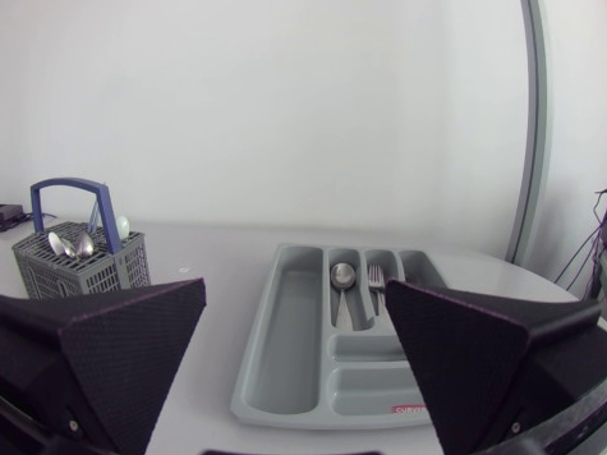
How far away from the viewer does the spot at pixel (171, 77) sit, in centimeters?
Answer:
~67.2cm
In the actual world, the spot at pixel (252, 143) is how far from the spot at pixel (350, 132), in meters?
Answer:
~0.262m
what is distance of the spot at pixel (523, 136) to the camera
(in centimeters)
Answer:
~71.6cm
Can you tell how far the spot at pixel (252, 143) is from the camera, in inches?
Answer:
~29.1in
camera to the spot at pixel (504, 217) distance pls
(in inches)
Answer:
~31.8in
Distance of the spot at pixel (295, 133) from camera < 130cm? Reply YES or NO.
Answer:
YES
